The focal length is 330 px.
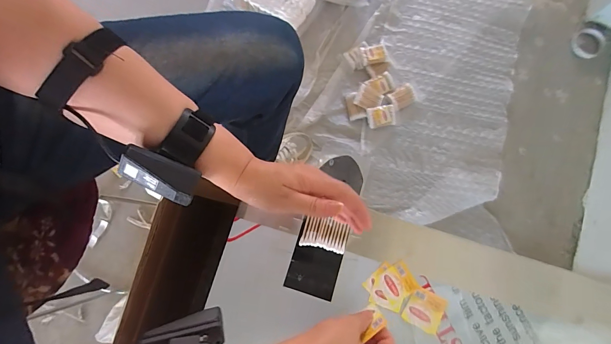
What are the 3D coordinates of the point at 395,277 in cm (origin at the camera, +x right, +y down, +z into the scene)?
(11.1, 13.0, 41.2)

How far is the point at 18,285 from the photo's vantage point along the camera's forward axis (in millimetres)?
431

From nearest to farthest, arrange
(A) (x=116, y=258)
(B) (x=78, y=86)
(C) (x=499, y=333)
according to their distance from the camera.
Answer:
1. (B) (x=78, y=86)
2. (C) (x=499, y=333)
3. (A) (x=116, y=258)

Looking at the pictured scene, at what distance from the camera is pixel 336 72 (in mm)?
927

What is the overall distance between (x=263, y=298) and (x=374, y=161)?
0.571m

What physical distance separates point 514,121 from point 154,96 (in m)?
0.941

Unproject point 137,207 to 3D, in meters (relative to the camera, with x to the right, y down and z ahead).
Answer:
(-0.439, 0.092, 0.871)

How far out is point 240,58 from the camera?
41.1cm

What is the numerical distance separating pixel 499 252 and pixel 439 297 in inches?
3.80

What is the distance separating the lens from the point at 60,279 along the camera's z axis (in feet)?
1.443

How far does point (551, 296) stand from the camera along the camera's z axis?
40.1 cm

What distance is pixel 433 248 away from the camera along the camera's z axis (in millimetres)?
422

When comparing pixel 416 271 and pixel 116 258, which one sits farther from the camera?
pixel 116 258

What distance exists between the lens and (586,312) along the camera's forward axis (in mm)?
390

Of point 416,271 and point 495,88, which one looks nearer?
point 416,271

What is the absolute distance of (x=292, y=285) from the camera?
1.357 feet

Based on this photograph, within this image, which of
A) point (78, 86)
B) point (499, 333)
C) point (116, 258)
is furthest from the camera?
point (116, 258)

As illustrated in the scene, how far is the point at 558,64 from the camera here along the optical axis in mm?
941

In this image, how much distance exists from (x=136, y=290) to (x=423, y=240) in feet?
1.356

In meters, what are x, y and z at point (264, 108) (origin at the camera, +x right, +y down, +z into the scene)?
(-0.059, -0.091, 0.479)

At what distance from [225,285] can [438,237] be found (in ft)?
0.895

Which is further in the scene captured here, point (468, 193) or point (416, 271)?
point (468, 193)

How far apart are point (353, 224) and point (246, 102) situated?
0.216m
